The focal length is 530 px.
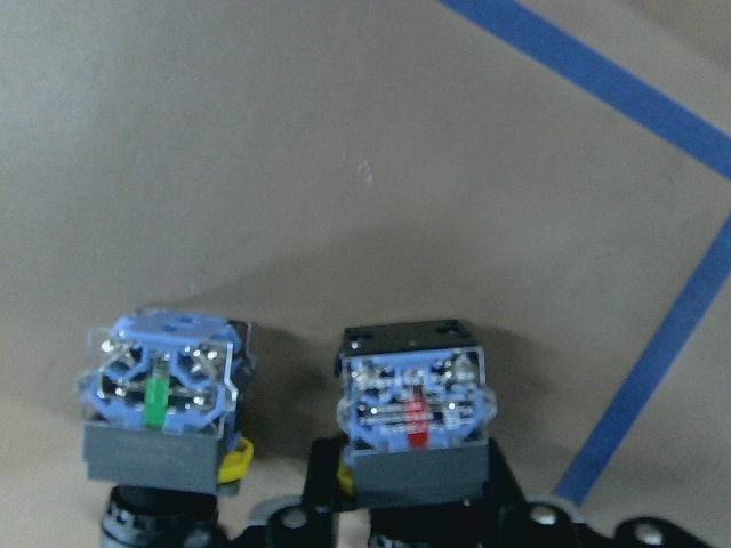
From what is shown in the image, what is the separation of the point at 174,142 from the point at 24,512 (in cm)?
11.9

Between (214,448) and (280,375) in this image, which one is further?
(280,375)

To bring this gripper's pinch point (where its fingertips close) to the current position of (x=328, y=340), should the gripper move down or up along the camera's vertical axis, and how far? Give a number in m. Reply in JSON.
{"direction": "up", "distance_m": 0.039}

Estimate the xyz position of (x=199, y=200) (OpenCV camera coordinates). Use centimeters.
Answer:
(-4.6, -2.0, 14.4)

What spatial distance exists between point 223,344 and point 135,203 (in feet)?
0.164

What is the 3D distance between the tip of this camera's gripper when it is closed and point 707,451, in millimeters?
92

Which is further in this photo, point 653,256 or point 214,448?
point 653,256

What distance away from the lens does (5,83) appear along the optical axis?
0.137 meters

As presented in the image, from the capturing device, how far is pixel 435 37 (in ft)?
0.456

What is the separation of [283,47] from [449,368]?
9.2cm

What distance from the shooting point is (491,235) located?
0.148 meters

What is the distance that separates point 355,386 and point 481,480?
37mm

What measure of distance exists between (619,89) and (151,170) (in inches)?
5.05

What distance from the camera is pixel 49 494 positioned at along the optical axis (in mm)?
156

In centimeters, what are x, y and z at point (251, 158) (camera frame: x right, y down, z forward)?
(-3.2, -3.1, 14.2)

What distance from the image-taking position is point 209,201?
0.472 feet

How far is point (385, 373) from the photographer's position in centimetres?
12.4

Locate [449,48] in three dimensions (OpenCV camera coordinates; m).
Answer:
(0.021, -0.059, 0.140)

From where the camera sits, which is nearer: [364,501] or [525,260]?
[364,501]

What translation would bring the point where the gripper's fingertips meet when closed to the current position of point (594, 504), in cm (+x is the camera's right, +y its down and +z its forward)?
(5.7, 1.3, 0.2)

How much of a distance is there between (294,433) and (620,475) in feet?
0.329

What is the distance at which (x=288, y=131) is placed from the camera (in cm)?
14.2

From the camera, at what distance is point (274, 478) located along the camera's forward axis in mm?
158

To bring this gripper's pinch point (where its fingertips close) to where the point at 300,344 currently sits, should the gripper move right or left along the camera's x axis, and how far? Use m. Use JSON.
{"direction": "left", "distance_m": 0.032}

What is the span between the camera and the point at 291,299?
14.9cm
